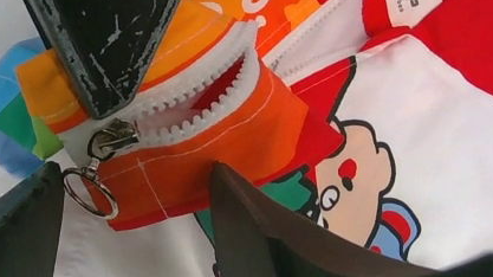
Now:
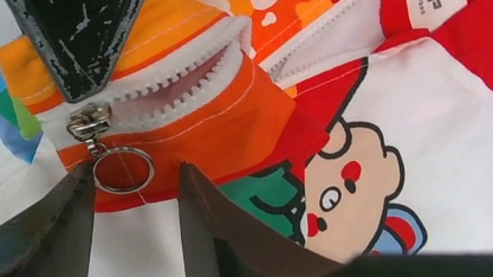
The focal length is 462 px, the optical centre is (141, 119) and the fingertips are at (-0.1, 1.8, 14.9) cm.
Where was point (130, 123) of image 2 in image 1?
[158, 137]
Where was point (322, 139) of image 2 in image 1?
[336, 142]
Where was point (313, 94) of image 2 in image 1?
[308, 94]
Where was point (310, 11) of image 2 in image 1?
[298, 12]
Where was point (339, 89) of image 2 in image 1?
[331, 88]
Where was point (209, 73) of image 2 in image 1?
[234, 81]
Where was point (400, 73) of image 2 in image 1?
[385, 71]
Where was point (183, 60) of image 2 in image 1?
[208, 69]
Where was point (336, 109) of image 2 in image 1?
[329, 109]
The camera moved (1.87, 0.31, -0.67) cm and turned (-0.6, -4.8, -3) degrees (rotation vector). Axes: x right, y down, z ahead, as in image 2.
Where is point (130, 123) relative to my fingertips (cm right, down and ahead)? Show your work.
In image 1: (158, 137)
Lens distortion: small
Without the rotation = (158, 137) rotated by (0.6, 4.8, 3) degrees = (196, 134)
Disparity in x = 196 − 130 = 66 px
Pixels from centre = 196 − 141 = 55 px
Depth = (focal length × move right − pixels from centre × move ahead) / disparity = (462 × 1.87 − 55 × (-0.67)) / 66 = (863.94 − (-36.85)) / 66 = 900.79 / 66 = 13.6 cm
Right of the camera = (x − centre x) × depth / focal length = (130 − 141) × 13.6 / 462 = -0.3 cm
Down from the camera = (y − centre y) × depth / focal length = (123 − 119) × 13.6 / 462 = 0.1 cm
Offset = (right, down, depth) − fingertips = (-0.3, 0.1, 13.6) − (-0.1, 1.8, 14.9) = (-0.2, -1.7, -1.3) cm
If I closed now, would that point be between the fingertips? no
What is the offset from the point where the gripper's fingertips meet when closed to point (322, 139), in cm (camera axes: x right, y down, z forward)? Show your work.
In image 1: (336, 142)
Lens distortion: small
Without the rotation = (336, 142) rotated by (0.6, 4.8, 3) degrees = (382, 150)
Disparity in x = 382 − 322 = 60 px
Pixels from centre = 382 − 141 = 241 px
Depth = (focal length × move right − pixels from centre × move ahead) / disparity = (462 × 1.87 − 241 × (-0.67)) / 60 = (863.94 − (-161.47)) / 60 = 1025.41 / 60 = 17.1 cm
Right of the camera = (x − centre x) × depth / focal length = (322 − 141) × 17.1 / 462 = 6.7 cm
Down from the camera = (y − centre y) × depth / focal length = (139 − 119) × 17.1 / 462 = 0.7 cm
Offset = (right, down, depth) − fingertips = (6.7, 0.7, 17.1) − (-0.1, 1.8, 14.9) = (6.8, -1.1, 2.2) cm
If I closed now, would that point be between the fingertips? no
